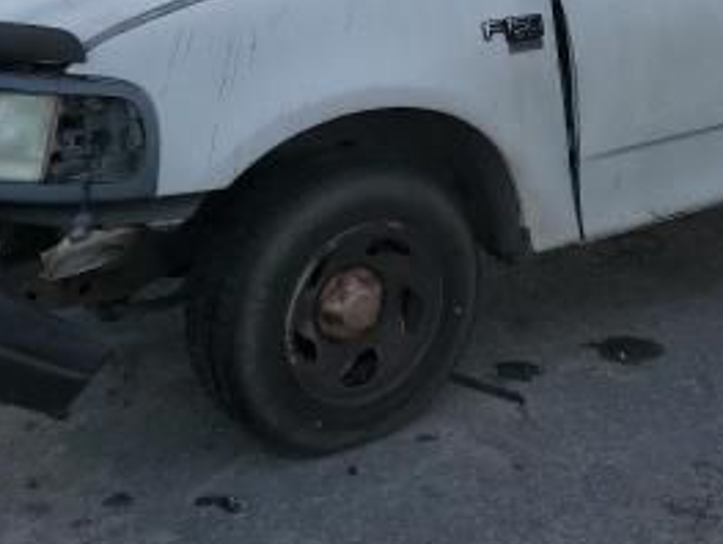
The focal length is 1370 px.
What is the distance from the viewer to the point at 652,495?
11.4 ft

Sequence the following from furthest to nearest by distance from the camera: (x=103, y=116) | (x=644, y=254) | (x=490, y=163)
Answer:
(x=644, y=254), (x=490, y=163), (x=103, y=116)

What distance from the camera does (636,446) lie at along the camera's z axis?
373cm

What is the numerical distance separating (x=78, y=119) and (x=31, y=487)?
3.46 ft

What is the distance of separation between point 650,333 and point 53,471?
188 cm

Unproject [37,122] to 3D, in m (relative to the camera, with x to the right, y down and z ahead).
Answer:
(-0.73, -0.34, 3.20)

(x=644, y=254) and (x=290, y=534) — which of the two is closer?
(x=290, y=534)

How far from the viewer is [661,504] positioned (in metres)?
3.44

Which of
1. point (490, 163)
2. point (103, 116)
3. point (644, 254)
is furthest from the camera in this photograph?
point (644, 254)

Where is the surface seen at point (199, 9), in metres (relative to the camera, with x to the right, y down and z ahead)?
(-0.37, -0.61, 3.17)

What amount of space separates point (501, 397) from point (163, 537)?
42.8 inches

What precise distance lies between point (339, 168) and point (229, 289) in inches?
16.0

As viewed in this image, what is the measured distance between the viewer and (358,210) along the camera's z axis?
11.5 feet

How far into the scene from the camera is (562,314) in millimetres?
4627

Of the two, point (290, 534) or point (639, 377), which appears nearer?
point (290, 534)

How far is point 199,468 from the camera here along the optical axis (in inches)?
148

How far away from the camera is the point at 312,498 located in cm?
357

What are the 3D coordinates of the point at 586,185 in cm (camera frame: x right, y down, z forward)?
(64, -25, 388)

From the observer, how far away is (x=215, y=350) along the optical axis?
11.4 ft

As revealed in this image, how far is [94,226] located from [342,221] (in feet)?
2.02

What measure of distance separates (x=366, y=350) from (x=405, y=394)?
184mm

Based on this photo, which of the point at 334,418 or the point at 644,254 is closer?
the point at 334,418

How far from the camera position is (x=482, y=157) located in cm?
372
